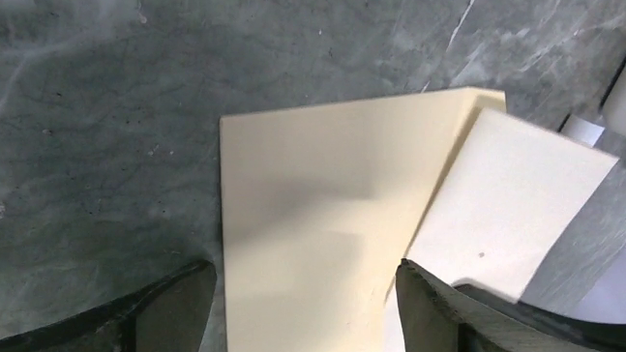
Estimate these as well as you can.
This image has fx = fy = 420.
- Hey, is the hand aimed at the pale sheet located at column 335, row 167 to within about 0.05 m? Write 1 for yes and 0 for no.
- 1
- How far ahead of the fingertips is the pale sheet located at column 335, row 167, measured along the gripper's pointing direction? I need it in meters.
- 0.034 m
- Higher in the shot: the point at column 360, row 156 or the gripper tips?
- the point at column 360, row 156
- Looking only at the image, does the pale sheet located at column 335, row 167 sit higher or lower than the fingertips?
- higher
